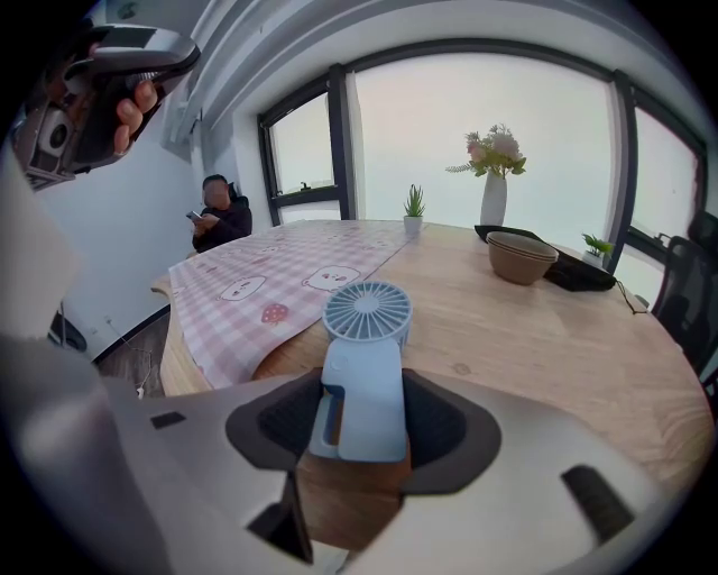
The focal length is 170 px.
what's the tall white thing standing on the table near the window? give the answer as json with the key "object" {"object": "vase"}
Camera distance of the blue fan at pixel (x=367, y=315)? 11.1 cm
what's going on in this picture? a gripper is at a wooden table with a small handheld fan between its jaws, with a checkered cloth, bowls and plants on the table, and a person sitting with a phone in the background.
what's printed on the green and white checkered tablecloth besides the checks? the checkered cloth is actually pink and white, and it has strawberries and little cartoon faces printed on it.
